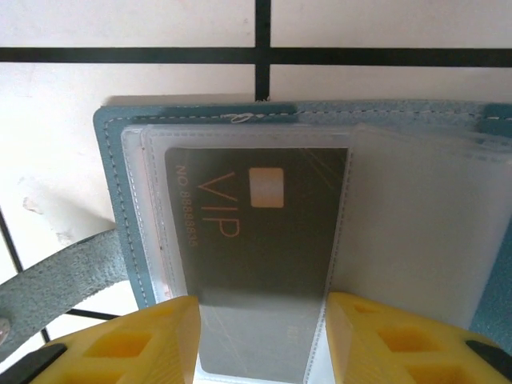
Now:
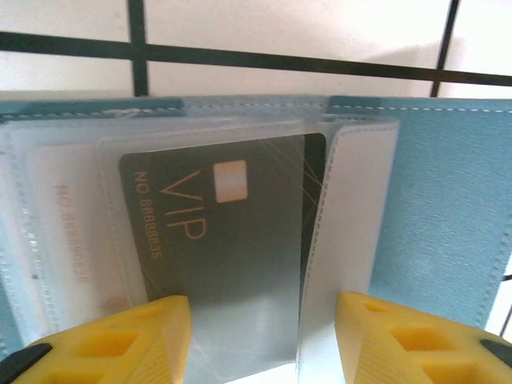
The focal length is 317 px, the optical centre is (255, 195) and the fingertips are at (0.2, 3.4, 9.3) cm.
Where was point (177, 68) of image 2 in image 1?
[298, 70]
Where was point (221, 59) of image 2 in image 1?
[347, 58]
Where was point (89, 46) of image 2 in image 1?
[219, 54]
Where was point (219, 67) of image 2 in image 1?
[344, 67]
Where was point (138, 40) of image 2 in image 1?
[263, 44]
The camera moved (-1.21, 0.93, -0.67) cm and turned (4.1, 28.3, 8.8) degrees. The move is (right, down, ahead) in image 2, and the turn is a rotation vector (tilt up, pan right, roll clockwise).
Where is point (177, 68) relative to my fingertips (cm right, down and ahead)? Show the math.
Match in image 1: (298, 70)
Lens distortion: small
Corrected for the turn = (298, 70) rotated by (-4.1, -28.3, -8.8) degrees = (118, 95)
Parallax in x = 118 - 177 = -59 px
Pixels from centre = 118 - 255 = -137 px
Depth = (focal length × move right - pixels from centre × move ahead) / parallax = (317 × (-1.21) - (-137) × (-0.67)) / (-59) = (-383.57 - 91.79) / (-59) = -475.36 / (-59) = 8.1 cm
Right of the camera = (x - centre x) × depth / focal length = (177 - 255) × 8.1 / 317 = -2.0 cm
Down from the camera = (y - centre y) × depth / focal length = (68 - 195) × 8.1 / 317 = -3.2 cm
Offset = (right, down, depth) - fingertips = (-2.0, -3.2, 8.1) - (0.2, 3.4, 9.3) = (-2.2, -6.6, -1.2) cm
Between the fingers? no
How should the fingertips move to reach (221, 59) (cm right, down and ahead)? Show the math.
Match in image 1: (347, 58)
Lens distortion: small
Corrected for the turn = (347, 58) rotated by (-4.1, -28.3, -8.8) degrees = (167, 85)
Parallax in x = 167 - 221 = -54 px
Pixels from centre = 167 - 255 = -88 px
Depth = (focal length × move right - pixels from centre × move ahead) / parallax = (317 × (-1.21) - (-88) × (-0.67)) / (-54) = (-383.57 - 58.96) / (-54) = -442.53 / (-54) = 8.2 cm
Right of the camera = (x - centre x) × depth / focal length = (221 - 255) × 8.2 / 317 = -0.9 cm
Down from the camera = (y - centre y) × depth / focal length = (59 - 195) × 8.2 / 317 = -3.5 cm
Offset = (right, down, depth) - fingertips = (-0.9, -3.5, 8.2) - (0.2, 3.4, 9.3) = (-1.1, -6.9, -1.1) cm
Between the fingers? no
